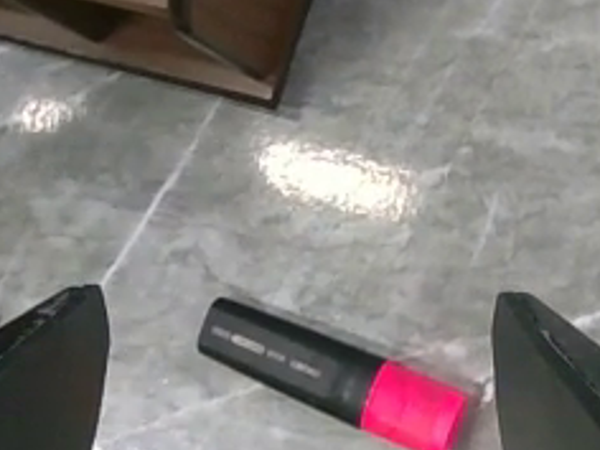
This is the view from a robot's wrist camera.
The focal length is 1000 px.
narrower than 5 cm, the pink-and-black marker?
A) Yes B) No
A) Yes
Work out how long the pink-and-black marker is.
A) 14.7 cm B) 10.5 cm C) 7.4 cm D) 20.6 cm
B) 10.5 cm
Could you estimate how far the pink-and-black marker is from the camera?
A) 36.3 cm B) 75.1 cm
A) 36.3 cm
